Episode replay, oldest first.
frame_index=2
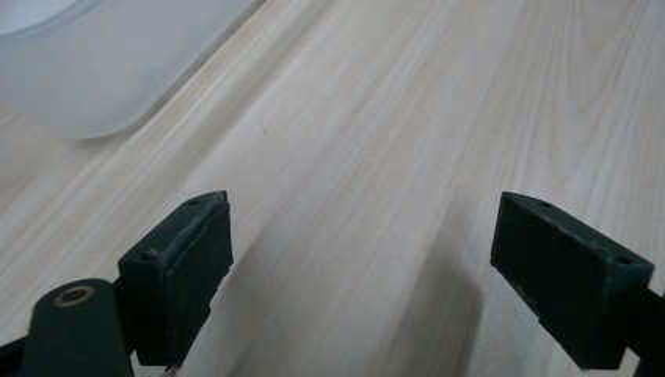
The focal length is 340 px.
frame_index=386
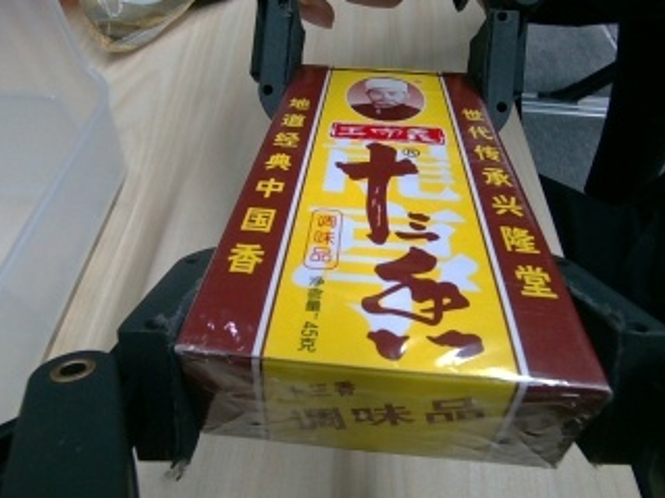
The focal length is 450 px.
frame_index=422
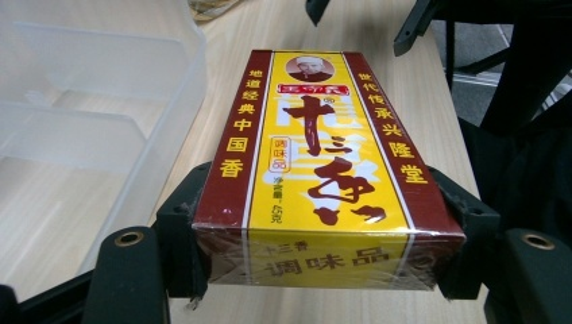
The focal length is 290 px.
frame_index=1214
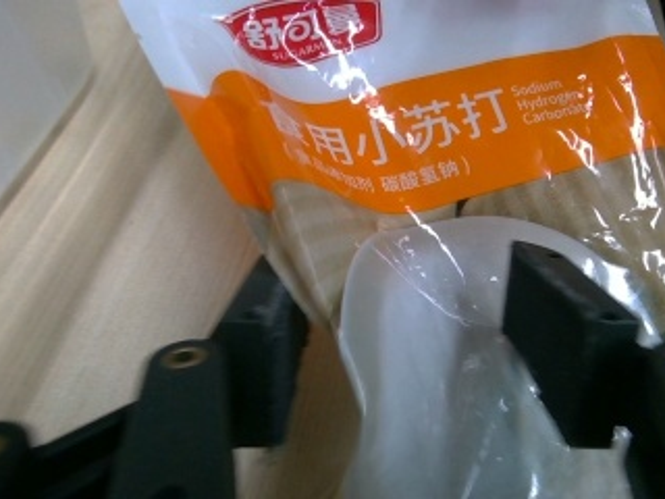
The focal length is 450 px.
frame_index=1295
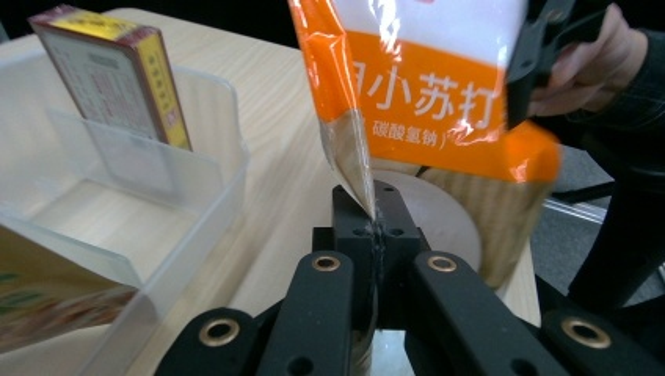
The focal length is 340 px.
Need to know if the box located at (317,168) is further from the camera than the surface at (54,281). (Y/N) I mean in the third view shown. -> N
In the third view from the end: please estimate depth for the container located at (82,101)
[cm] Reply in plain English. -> It's about 25.0 centimeters away.
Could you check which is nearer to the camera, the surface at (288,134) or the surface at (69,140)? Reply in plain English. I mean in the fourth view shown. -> The nearer one is the surface at (288,134).
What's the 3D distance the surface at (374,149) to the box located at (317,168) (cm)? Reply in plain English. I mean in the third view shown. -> I get 2.0 centimeters.
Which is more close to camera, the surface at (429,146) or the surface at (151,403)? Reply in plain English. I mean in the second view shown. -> the surface at (151,403)
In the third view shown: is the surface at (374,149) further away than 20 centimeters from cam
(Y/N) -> N
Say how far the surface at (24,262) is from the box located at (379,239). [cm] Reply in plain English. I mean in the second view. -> It's about 13.0 centimeters.
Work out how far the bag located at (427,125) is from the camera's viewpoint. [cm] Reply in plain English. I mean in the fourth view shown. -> Somewhere near 10.2 centimeters.
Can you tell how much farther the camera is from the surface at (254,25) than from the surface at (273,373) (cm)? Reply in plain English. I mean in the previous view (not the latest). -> The surface at (254,25) is farther by 4.7 centimeters.
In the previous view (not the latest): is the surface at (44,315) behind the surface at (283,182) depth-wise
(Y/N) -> Y
